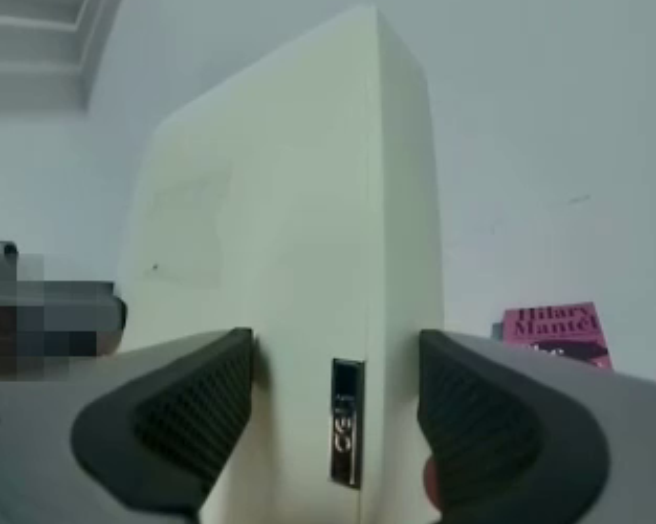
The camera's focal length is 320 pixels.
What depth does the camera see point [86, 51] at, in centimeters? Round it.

76 cm

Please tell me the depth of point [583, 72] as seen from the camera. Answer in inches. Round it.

14 in

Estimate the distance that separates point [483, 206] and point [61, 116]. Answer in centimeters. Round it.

123 cm

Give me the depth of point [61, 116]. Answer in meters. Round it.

0.78 m

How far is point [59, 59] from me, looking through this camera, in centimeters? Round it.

74 cm

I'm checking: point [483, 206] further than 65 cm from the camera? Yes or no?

No

